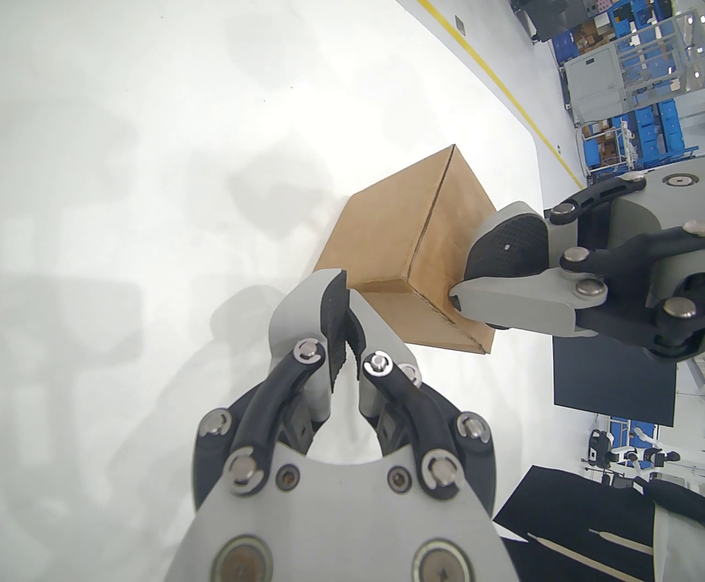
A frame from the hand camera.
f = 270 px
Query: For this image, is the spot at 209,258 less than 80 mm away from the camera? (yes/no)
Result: no
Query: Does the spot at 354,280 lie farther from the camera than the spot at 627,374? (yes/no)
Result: no
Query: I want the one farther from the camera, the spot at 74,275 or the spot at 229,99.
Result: the spot at 229,99
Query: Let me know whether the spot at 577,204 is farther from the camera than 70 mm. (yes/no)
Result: yes
